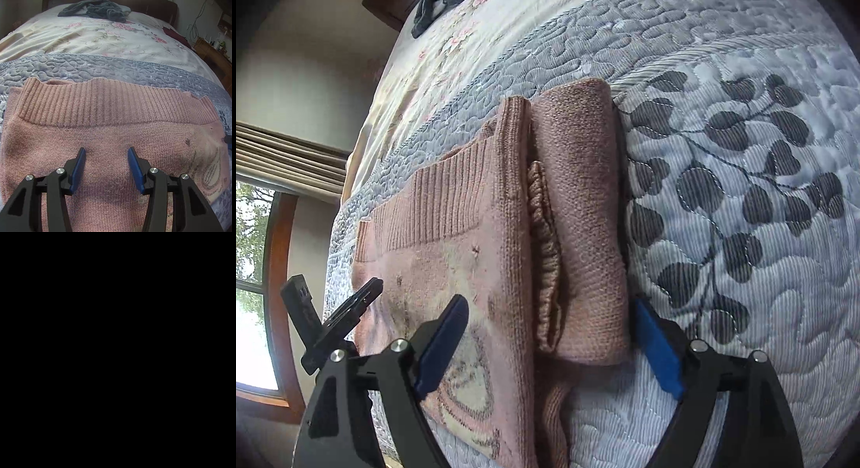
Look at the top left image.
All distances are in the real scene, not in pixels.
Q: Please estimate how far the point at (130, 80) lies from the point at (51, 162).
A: The distance separating the point at (130, 80) and the point at (51, 162) is roughly 23.7 cm.
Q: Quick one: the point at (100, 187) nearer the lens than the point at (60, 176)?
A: no
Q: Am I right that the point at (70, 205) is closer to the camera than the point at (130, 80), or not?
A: yes
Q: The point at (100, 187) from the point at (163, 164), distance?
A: Measured in 3D, the distance from the point at (100, 187) to the point at (163, 164) is 8.1 cm.
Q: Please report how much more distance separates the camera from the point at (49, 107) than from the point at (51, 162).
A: The offset in depth of the point at (49, 107) relative to the point at (51, 162) is 3.4 cm.
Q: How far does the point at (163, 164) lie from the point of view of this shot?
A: The distance between the lens and the point at (163, 164) is 11.8 cm.
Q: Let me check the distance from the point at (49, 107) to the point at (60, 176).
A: distance from the point at (49, 107) to the point at (60, 176) is roughly 10.4 cm
